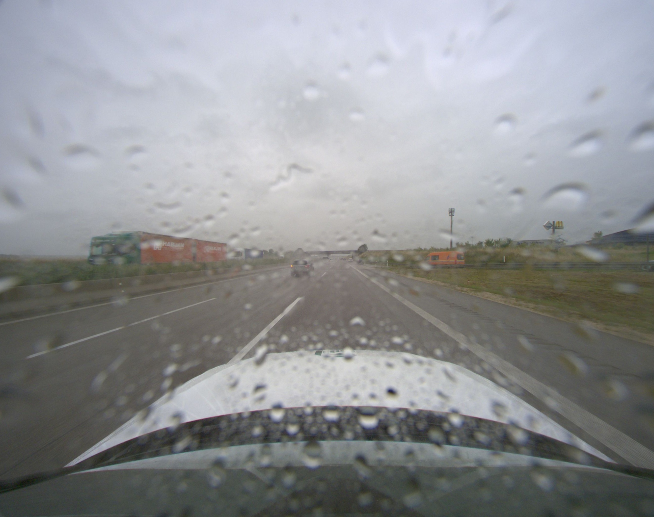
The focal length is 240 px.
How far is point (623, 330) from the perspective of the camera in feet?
16.3

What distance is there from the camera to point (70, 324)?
6.22 metres

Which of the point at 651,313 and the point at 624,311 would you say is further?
the point at 624,311

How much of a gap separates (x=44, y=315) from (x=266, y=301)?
6.46 m

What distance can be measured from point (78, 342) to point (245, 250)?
174 ft

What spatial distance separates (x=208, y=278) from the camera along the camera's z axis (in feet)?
60.3

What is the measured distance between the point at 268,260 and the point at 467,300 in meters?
32.3

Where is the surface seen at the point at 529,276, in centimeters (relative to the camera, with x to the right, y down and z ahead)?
(1355, 133, 1675)

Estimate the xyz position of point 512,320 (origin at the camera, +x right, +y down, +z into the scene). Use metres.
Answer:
(4.20, 1.47, 5.69)

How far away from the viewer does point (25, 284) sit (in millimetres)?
8177

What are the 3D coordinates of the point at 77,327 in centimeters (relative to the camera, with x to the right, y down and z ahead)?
(-627, 171, 603)

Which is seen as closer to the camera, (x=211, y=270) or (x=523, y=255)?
(x=211, y=270)

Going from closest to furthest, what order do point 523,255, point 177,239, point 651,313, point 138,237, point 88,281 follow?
point 651,313, point 88,281, point 138,237, point 177,239, point 523,255

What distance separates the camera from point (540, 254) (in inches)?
1580

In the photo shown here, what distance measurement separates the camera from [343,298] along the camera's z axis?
30.4 ft

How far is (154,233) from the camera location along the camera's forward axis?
22723 mm

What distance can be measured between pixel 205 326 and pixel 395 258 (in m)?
63.8

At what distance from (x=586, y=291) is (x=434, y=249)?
5481 cm

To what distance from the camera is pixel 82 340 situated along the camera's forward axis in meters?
4.84

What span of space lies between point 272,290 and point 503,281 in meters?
13.7

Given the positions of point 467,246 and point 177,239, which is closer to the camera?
point 177,239

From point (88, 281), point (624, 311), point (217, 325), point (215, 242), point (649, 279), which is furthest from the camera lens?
point (215, 242)

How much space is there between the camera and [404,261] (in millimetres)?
58676
